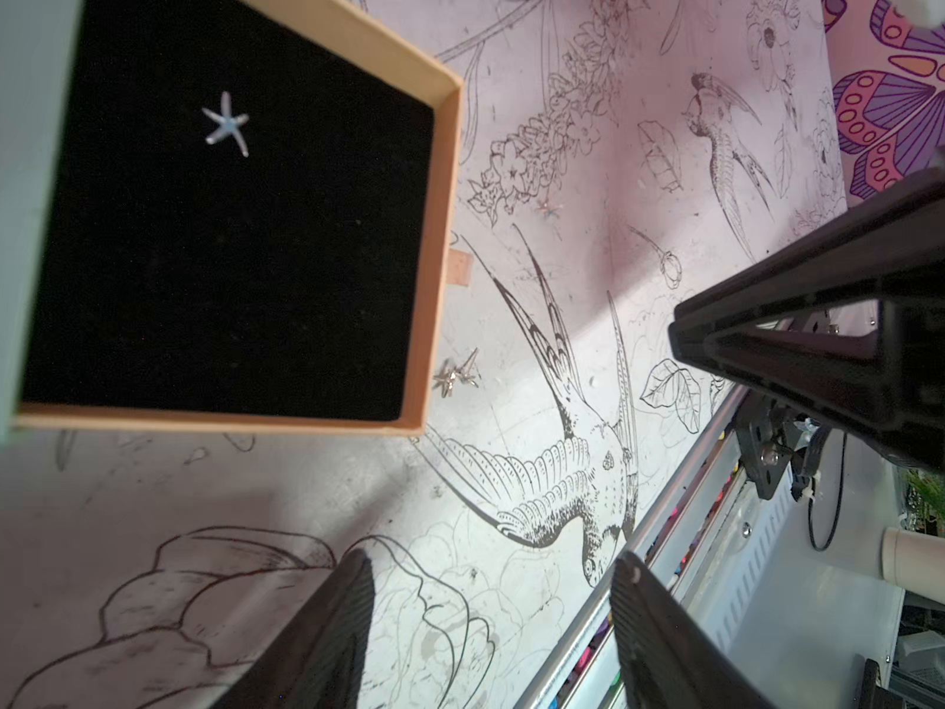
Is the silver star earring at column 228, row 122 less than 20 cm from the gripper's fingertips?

Yep

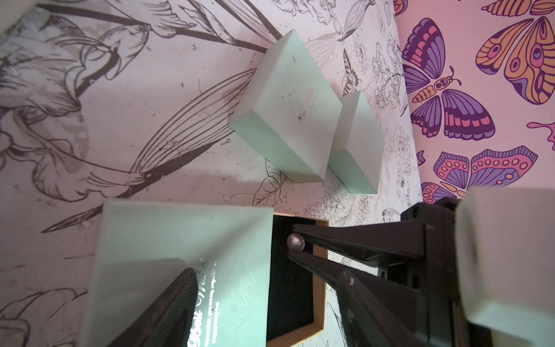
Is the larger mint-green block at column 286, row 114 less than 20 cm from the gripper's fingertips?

Yep

